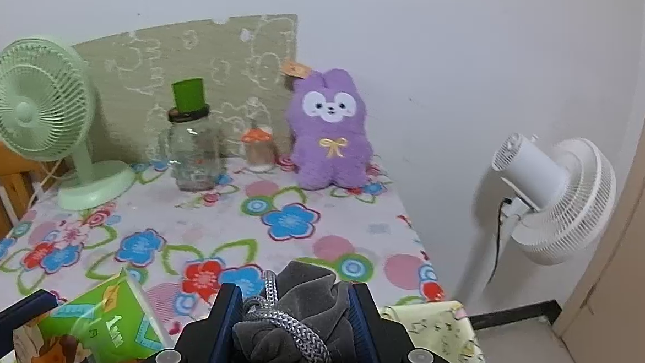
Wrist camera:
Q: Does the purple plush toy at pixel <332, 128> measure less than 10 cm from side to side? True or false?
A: False.
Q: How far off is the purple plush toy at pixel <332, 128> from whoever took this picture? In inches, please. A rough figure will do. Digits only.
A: 21
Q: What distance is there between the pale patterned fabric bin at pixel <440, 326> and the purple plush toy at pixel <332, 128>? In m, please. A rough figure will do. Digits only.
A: 0.38
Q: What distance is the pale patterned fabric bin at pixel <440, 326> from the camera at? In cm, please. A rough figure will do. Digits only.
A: 23
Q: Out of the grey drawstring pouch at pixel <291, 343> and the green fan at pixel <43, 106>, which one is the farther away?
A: green fan
